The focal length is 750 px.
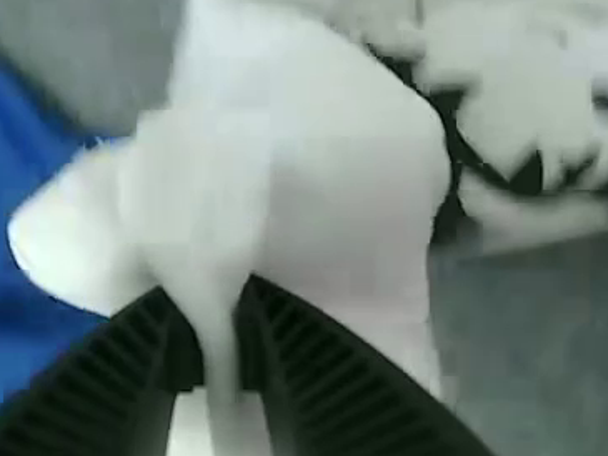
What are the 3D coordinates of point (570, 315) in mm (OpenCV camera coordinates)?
(81, 26, 236)

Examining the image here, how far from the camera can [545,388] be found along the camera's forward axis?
0.780 feet

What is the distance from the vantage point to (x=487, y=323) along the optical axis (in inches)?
9.48

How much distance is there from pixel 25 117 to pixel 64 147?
0.75 inches

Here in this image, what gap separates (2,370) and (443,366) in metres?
0.137

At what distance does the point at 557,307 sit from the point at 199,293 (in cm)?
14.5

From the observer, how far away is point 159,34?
0.260m

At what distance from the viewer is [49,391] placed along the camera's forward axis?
0.321ft

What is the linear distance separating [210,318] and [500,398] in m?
0.141

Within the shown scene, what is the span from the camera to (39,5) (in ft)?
0.884

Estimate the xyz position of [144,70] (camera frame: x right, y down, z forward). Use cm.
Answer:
(-5.7, -5.6, 26.1)

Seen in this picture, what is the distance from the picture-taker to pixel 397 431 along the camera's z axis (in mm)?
95

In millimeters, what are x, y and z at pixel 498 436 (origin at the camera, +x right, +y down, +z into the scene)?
(60, 64, 241)

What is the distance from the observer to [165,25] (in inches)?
10.23

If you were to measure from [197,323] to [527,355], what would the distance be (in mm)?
144

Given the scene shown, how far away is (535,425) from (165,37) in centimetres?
17.5

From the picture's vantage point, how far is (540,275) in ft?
0.778

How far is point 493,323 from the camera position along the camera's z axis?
0.240m
